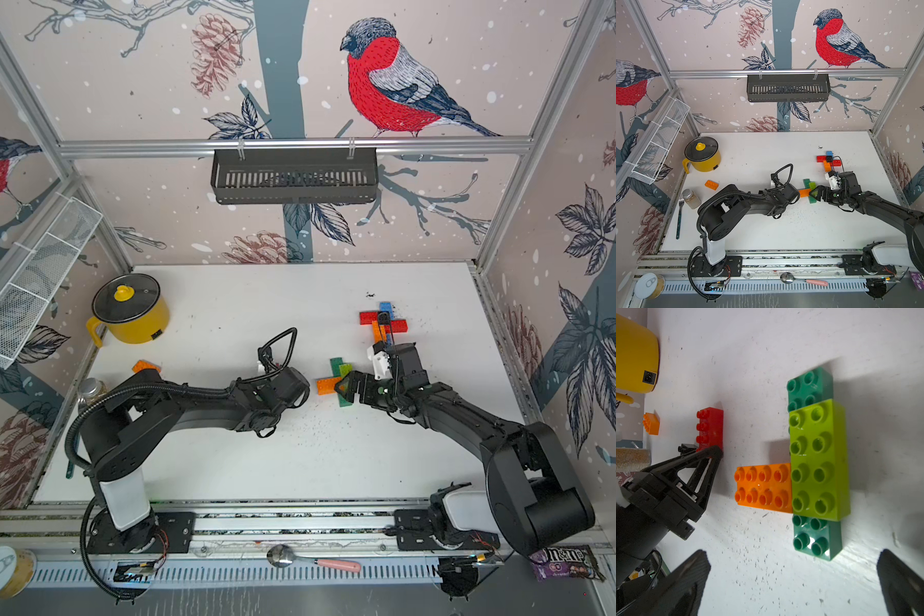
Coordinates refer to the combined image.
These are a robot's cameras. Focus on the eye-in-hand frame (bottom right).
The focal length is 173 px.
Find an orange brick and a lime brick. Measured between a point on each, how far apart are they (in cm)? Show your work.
Orange brick: at (763, 485), depth ≈ 13.6 cm
Lime brick: at (820, 460), depth ≈ 10.4 cm
Offset in the image plane ≈ 4.4 cm
Depth offset = 13.6 - 10.4 = 3.2 cm
Straight-line distance = √(offset in the image plane² + depth offset²) = √(4.4² + 3.2²) = 5.4 cm
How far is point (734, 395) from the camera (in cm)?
22.4
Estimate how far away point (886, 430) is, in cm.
11.3
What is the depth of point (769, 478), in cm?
13.1
